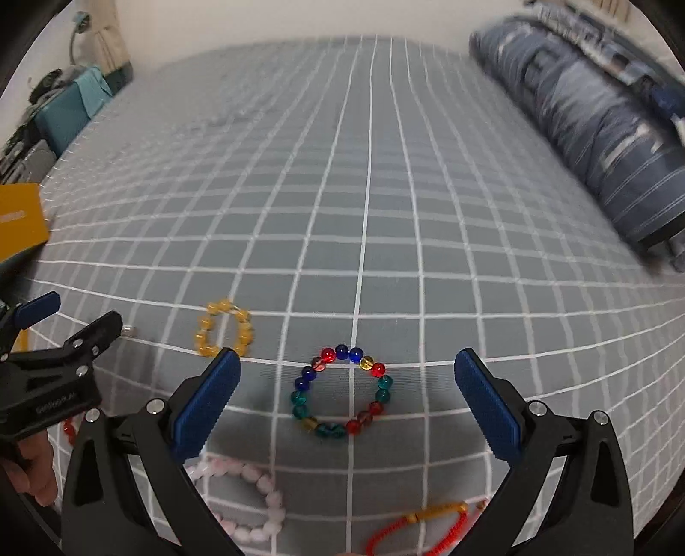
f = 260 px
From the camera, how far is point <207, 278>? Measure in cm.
Somewhere near 19.7 cm.
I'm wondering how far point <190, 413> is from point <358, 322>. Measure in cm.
13.3 cm
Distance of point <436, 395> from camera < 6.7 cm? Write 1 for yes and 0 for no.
0
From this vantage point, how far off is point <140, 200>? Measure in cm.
The camera is 25.6 cm from point <140, 200>.
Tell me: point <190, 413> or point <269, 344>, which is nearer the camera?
Point <190, 413>, by the look of it.
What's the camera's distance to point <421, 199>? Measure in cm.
Estimated at 26.3 cm.
